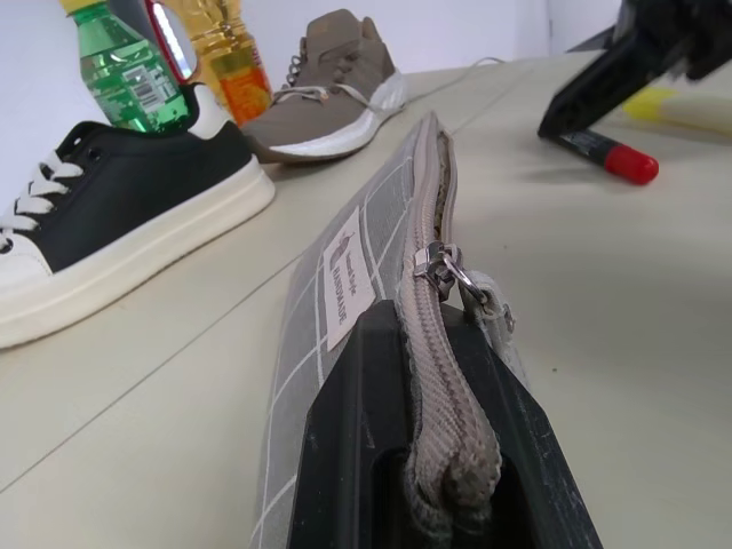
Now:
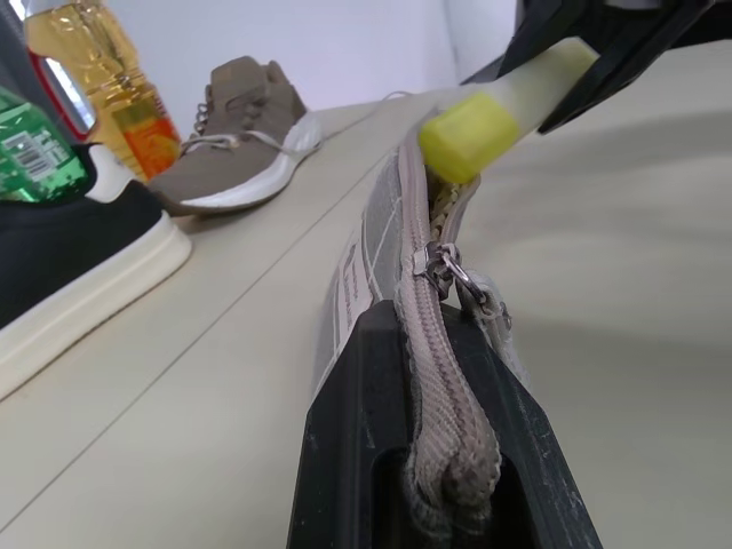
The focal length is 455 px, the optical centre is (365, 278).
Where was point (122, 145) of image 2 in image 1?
[218, 92]
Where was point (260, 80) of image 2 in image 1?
[354, 35]
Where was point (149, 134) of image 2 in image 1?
[243, 83]
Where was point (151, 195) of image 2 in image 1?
[244, 137]
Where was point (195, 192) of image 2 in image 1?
[283, 139]
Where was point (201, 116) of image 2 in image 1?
[294, 68]
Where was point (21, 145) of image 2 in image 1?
[138, 78]
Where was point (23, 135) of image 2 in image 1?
[140, 68]
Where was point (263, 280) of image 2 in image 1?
hidden
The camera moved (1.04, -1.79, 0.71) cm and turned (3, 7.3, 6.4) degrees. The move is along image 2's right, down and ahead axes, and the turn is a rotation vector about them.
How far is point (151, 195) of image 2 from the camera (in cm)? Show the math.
In image 1: (244, 137)
Lens distortion: small
Corrected for the turn = (244, 137) rotated by (-3, -7.3, -6.4) degrees = (167, 175)
Shift in y = 175 - 195 = -20 px
Pixels from centre = 175 - 278 = -103 px
Depth = (focal length · move down - pixels from centre · move ahead) / shift = (455 · (-1.79) - (-103) · 0.71) / (-20) = (-814.45 - (-73.13)) / (-20) = -741.32 / (-20) = 37.1 cm
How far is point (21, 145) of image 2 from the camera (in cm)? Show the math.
In image 1: (138, 78)
Lens distortion: small
Corrected for the turn = (138, 78) rotated by (-3, -7.3, -6.4) degrees = (45, 122)
Shift in x = 45 - 21 = 24 px
Pixels from centre = 45 - 365 = -320 px
Depth = (focal length · move right - pixels from centre · move ahead) / shift = (455 · 1.04 - (-320) · 0.71) / 24 = (473.2 - (-227.2)) / 24 = 700.4 / 24 = 29.2 cm
